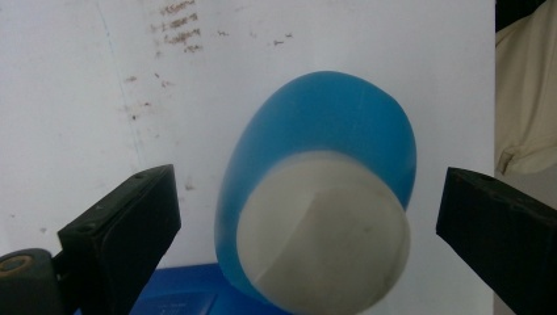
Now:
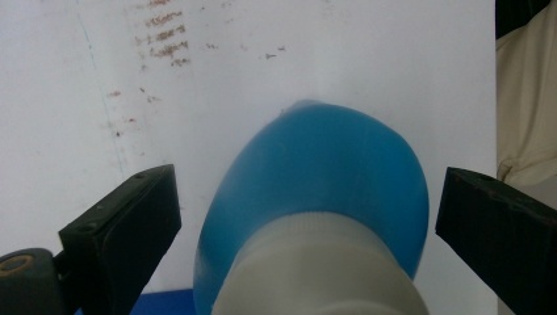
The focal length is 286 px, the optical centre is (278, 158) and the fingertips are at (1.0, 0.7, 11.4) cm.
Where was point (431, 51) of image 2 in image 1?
[432, 39]
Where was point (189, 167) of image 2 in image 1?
[200, 149]
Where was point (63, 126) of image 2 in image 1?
[83, 110]
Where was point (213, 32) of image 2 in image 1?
[224, 19]
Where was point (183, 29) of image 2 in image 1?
[195, 17]
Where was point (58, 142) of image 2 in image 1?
[78, 125]
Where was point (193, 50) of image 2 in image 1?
[205, 37]
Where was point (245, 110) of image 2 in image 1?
[253, 94]
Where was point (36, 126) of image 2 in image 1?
[57, 110]
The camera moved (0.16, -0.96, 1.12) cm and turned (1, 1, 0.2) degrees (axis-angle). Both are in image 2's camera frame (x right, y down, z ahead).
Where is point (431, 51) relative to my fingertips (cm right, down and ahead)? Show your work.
Same point in image 1: (432, 39)
Lens distortion: small
Corrected for the turn = (432, 39) rotated by (-1, -1, -0.2) degrees = (424, 45)
Parallax in x = 424 - 431 = -7 px, too small to triangulate
Depth by eye ~ 19.6 cm
Right of the camera = (x - centre x) * depth / focal length = (431 - 278) * 19.6 / 286 = 10.5 cm
Down from the camera = (y - centre y) * depth / focal length = (51 - 158) * 19.6 / 286 = -7.3 cm
Offset = (right, down, depth) - fingertips = (10.5, -7.3, 19.6) - (1.0, 0.7, 11.4) = (9.5, -8.0, 8.2) cm
Would the fingertips close on that exact spot? no
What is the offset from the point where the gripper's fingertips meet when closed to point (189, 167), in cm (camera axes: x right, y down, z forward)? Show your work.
Same point in image 1: (200, 149)
Lens distortion: small
Corrected for the turn = (200, 149) rotated by (-1, -1, -0.2) degrees = (195, 154)
Parallax in y = 154 - 167 = -13 px
Pixels from centre = 154 - 158 = -4 px
Depth = (focal length * move down - pixels from centre * move ahead) / parallax = (286 * (-0.96) - (-4) * 1.12) / (-13) = (-274.56 - (-4.48)) / (-13) = -270.08 / (-13) = 20.8 cm
Right of the camera = (x - centre x) * depth / focal length = (189 - 278) * 20.8 / 286 = -6.5 cm
Down from the camera = (y - centre y) * depth / focal length = (167 - 158) * 20.8 / 286 = 0.7 cm
Offset = (right, down, depth) - fingertips = (-6.5, 0.7, 20.8) - (1.0, 0.7, 11.4) = (-7.5, 0.0, 9.4) cm
Would the fingertips close on that exact spot? no
